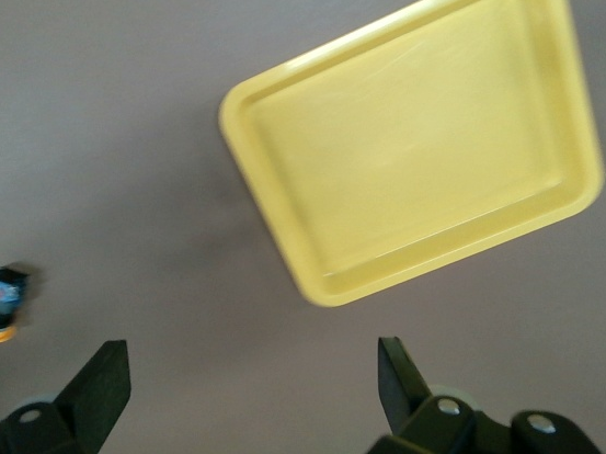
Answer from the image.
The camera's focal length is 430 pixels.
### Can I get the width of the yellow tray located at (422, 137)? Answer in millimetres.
340 millimetres, roughly.

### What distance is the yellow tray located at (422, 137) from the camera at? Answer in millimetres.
It's 442 millimetres away.

